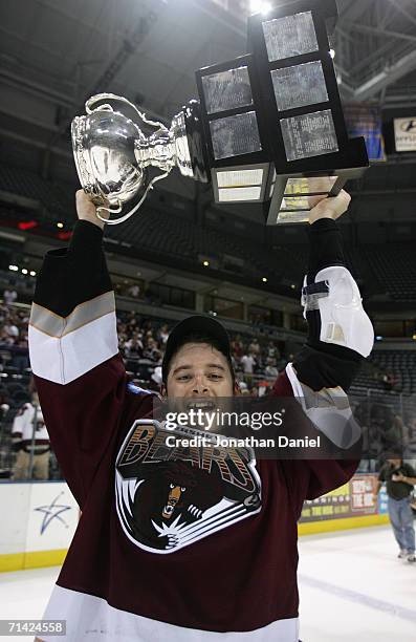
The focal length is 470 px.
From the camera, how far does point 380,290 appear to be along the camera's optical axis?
18.7 metres

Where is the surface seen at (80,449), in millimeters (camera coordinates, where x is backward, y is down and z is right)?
(-965, 266, -265)

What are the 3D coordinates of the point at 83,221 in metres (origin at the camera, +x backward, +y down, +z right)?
(-1.00, -0.21, -0.27)

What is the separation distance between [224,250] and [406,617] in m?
14.8

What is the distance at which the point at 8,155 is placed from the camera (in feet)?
50.1

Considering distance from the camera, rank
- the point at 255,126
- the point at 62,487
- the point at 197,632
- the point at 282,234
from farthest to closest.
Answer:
the point at 282,234 > the point at 62,487 > the point at 255,126 > the point at 197,632

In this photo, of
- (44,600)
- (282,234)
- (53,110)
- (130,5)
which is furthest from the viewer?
(282,234)

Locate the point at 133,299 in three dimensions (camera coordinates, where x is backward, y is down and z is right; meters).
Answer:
(-14.87, -0.69, -2.37)

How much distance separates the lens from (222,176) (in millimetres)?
1075

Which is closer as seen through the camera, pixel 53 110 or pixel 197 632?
pixel 197 632

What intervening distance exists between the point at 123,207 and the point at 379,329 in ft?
69.0

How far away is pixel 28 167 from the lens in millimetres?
15609

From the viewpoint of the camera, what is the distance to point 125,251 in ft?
47.6

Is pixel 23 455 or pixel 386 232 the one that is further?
pixel 386 232

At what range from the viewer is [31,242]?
45.9ft

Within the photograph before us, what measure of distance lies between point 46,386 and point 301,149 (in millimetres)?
720

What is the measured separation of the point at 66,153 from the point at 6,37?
4600mm

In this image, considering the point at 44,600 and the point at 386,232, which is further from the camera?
the point at 386,232

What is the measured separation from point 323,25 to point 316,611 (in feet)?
13.6

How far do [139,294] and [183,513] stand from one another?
53.3ft

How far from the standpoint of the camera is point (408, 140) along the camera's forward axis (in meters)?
10.3

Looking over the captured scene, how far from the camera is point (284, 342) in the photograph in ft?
62.2

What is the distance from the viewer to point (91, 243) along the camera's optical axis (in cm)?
98
